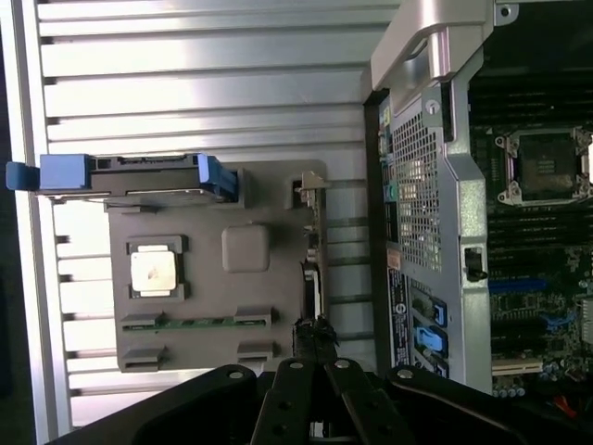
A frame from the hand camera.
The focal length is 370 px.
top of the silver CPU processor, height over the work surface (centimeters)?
2.3 cm

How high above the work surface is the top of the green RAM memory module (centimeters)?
3.3 cm

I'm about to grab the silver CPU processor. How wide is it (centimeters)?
4.2 cm

